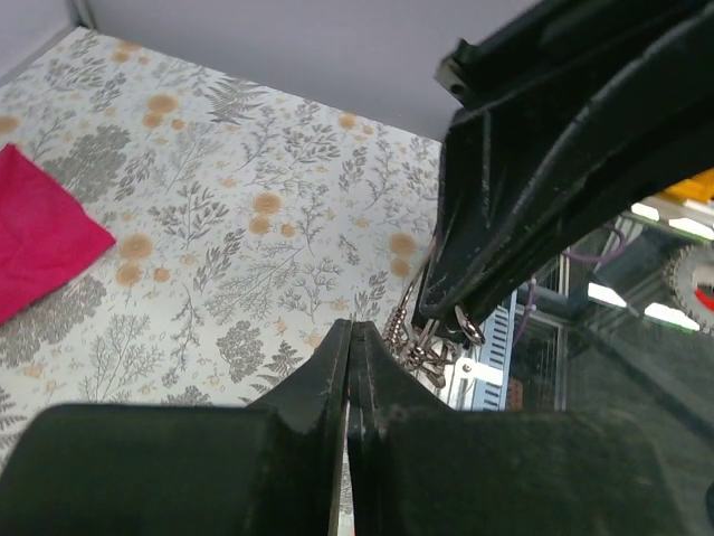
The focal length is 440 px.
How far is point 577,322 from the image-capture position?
601 mm

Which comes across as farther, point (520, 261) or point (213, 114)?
point (213, 114)

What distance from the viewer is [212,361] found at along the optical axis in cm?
49.6

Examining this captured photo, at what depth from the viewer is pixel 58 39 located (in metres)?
0.752

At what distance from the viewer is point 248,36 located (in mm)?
753

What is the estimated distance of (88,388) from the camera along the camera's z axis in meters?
0.461

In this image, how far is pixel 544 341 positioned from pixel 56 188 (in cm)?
68.3

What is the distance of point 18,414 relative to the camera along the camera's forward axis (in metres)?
0.438

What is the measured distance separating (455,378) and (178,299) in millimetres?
353

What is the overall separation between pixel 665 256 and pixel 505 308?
315 mm

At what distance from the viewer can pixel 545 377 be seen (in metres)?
0.550

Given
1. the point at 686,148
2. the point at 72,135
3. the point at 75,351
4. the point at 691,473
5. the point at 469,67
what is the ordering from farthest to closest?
the point at 72,135
the point at 691,473
the point at 75,351
the point at 469,67
the point at 686,148

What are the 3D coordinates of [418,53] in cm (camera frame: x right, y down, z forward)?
(9.9, -34.5, 69.9)

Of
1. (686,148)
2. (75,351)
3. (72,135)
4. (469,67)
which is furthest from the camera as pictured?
(72,135)

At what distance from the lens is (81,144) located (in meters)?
0.635

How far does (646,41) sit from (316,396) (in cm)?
12.8

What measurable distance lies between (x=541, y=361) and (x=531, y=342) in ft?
0.090

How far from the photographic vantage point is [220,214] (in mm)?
606

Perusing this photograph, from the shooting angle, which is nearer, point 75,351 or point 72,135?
point 75,351

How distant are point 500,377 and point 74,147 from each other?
675 mm

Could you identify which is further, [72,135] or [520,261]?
[72,135]

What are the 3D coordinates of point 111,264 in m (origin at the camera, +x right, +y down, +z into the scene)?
(-0.308, -0.004, 0.541)

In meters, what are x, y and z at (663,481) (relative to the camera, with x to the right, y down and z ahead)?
(0.022, 0.015, 0.031)
